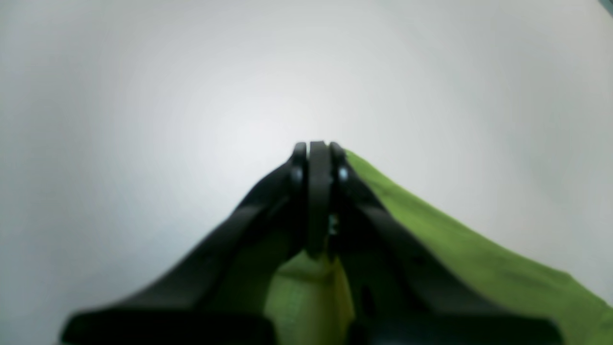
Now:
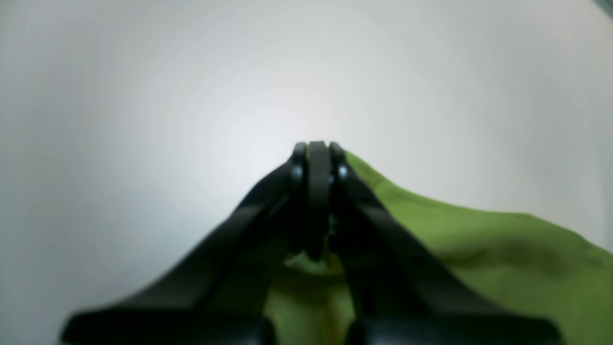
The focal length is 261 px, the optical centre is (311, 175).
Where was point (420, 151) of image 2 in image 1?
[440, 190]
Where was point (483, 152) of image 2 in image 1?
[514, 193]
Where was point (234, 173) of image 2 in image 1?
[201, 214]
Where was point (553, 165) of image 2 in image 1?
[590, 211]
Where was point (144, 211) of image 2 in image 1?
[73, 265]
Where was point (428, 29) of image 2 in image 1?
[460, 30]
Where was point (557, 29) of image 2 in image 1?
[603, 42]
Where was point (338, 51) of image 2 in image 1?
[349, 52]
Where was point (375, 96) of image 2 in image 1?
[390, 115]
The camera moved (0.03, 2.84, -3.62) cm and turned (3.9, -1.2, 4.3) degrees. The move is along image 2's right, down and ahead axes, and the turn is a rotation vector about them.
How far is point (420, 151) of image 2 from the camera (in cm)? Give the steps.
Match in image 1: (440, 190)
Lens distortion: small
Corrected for the turn = (440, 190) rotated by (-3.9, 1.2, -4.3) degrees = (449, 198)
Parallax in y = 198 - 151 = 47 px
Pixels from centre = 198 - 175 = 23 px
Depth = (focal length × move down - pixels from centre × move ahead) / parallax = (261 × 2.84 - 23 × (-3.62)) / 47 = (741.24 - (-83.26)) / 47 = 824.5 / 47 = 17.5 cm
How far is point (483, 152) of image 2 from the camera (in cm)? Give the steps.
Match in image 1: (514, 193)
Lens distortion: small
Corrected for the turn = (514, 193) rotated by (-3.9, 1.2, -4.3) degrees = (525, 196)
Parallax in y = 196 - 152 = 44 px
Pixels from centre = 196 - 175 = 21 px
Depth = (focal length × move down - pixels from centre × move ahead) / parallax = (261 × 2.84 - 21 × (-3.62)) / 44 = (741.24 - (-76.02)) / 44 = 817.26 / 44 = 18.6 cm
